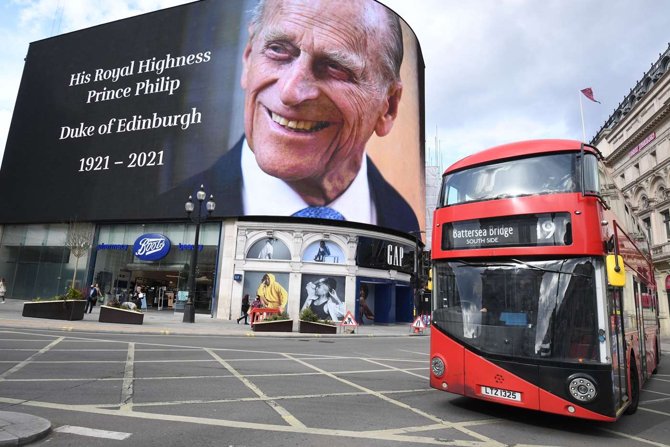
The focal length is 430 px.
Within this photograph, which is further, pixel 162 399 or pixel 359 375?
pixel 359 375

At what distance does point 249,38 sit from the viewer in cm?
3200

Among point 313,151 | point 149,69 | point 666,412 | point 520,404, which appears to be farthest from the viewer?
point 149,69

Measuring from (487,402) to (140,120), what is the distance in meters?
34.2

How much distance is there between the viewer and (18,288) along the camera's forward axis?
36.3 metres

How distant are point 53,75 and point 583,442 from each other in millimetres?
47323

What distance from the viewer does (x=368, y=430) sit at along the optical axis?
5535 millimetres

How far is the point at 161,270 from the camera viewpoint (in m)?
33.0

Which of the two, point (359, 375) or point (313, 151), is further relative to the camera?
point (313, 151)

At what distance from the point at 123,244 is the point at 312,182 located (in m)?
16.2

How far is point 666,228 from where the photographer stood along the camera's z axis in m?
35.9

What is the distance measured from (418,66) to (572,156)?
115 ft

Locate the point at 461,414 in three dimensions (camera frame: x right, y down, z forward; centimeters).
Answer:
(197, 296, 684)

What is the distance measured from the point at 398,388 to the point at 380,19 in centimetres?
3111

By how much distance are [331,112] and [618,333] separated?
25.1 metres

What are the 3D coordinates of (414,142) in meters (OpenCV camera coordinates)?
(6.66, -6.80, 36.27)

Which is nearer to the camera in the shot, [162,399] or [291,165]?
[162,399]

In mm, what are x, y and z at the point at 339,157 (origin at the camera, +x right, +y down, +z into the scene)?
(324, -4637, 30142)

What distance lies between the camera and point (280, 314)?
2174 cm

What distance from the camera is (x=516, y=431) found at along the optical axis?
6040 millimetres

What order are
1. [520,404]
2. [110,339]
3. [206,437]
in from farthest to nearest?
1. [110,339]
2. [520,404]
3. [206,437]

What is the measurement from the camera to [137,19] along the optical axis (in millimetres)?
37076

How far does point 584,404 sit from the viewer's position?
5671 mm
